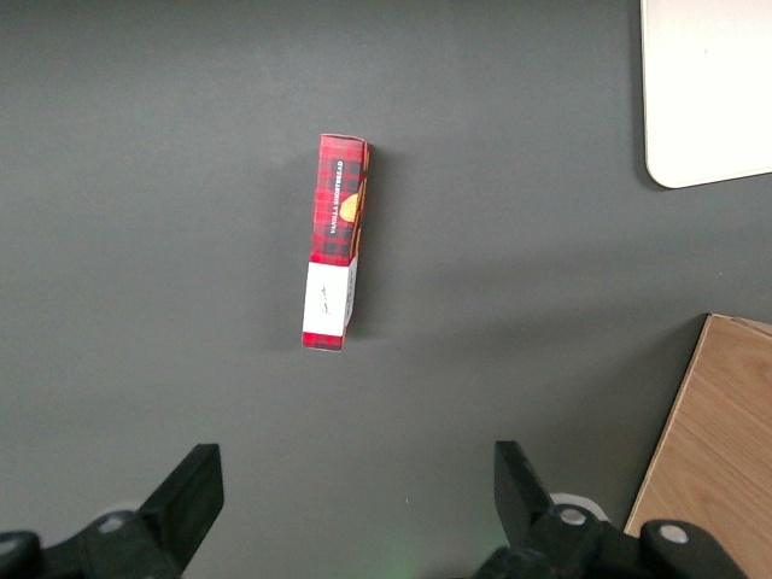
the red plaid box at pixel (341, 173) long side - 8 inches.
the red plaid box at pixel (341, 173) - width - 2 inches.
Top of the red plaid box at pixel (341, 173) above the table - 4 inches.
